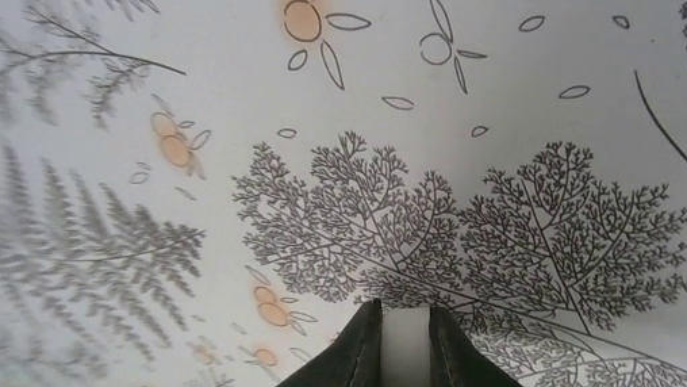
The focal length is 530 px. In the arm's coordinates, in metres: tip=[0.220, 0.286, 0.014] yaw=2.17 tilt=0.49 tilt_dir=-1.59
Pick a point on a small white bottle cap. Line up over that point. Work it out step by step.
Small white bottle cap: at (406, 371)
Where the gripper would land: (411, 308)
Offset right in the picture ≈ 0.009 m
Offset up in the picture ≈ 0.000 m
Picture right, in the arm's axes = (cos(yaw), sin(yaw)) = (cos(2.17), sin(2.17)) = (-0.564, 0.826)
Picture up, in the arm's axes = (-sin(yaw), cos(yaw)) = (-0.826, -0.564)
Move = offset right * picture right + offset up * picture up = 0.009 * (-0.564, 0.826) + 0.000 * (-0.826, -0.564) = (-0.005, 0.007) m
Goal = tip + move = (0.220, 0.286) + (-0.005, 0.007) = (0.215, 0.293) m
Length of the move = sqrt((-0.005)^2 + 0.007^2) = 0.009 m
Lined up already (within 0.02 m)? 0.009 < 0.02, so yes
